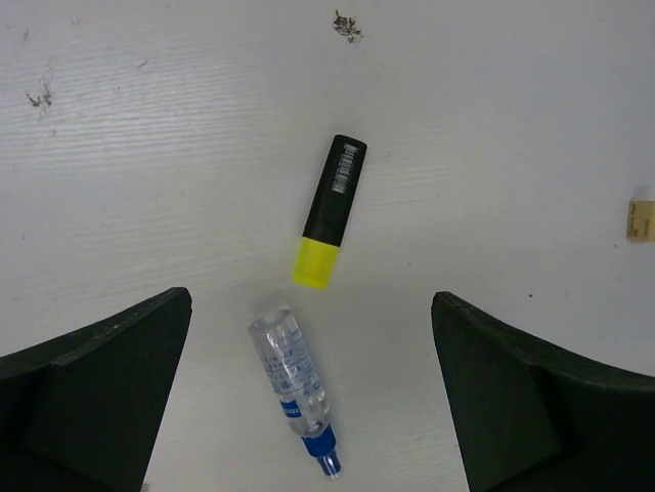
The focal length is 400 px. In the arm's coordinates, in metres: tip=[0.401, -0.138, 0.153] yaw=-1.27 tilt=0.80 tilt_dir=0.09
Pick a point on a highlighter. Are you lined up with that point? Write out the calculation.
Highlighter: at (323, 231)
Spot straight below the gripper: (276, 256)
Error right in the picture ≈ 0.031 m
Error up in the picture ≈ 0.019 m
Picture right, in the arm's axes = (cos(yaw), sin(yaw)) = (cos(-1.27), sin(-1.27)) = (0.296, -0.955)
Picture up, in the arm's axes = (-sin(yaw), cos(yaw)) = (0.955, 0.296)
Move = error right · picture right + error up · picture up = 0.031 · (0.296, -0.955) + 0.019 · (0.955, 0.296) = (0.027, -0.024) m
Goal = tip + move = (0.401, -0.138) + (0.027, -0.024) = (0.428, -0.162) m
Length of the move = √(0.027² + (-0.024)²) = 0.036 m
Lined up (within 0.02 m)? 0.036 ≥ 0.02, so no
